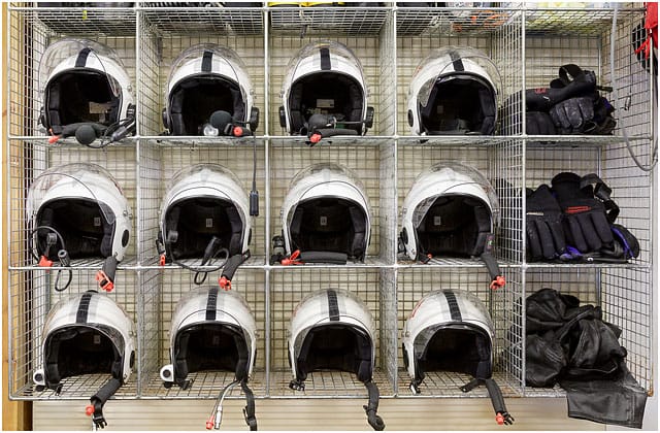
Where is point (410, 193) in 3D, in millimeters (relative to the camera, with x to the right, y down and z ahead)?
(410, -117, 2568)

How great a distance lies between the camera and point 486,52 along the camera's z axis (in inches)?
114

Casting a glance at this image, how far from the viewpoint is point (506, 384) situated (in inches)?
100

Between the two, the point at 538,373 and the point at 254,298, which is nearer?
the point at 538,373

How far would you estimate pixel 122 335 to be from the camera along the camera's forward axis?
2.40 meters

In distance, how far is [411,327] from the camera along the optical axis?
2492 millimetres

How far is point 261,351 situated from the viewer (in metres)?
2.88

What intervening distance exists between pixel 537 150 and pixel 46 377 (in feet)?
9.08

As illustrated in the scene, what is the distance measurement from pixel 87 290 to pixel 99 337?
403mm

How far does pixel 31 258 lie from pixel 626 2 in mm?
3271

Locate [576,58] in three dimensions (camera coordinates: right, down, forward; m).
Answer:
(1.42, -0.91, 2.92)

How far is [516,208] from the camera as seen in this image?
2531 millimetres

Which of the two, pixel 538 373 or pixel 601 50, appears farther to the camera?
pixel 601 50

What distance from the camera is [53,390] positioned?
2400mm

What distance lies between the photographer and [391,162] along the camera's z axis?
2586 millimetres

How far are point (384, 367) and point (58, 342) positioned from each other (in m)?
1.65

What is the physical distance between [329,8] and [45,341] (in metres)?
2.05

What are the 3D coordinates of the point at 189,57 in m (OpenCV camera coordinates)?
(-0.70, -0.80, 2.54)

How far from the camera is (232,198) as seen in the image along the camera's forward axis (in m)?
2.40

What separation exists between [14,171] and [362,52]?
1.99m
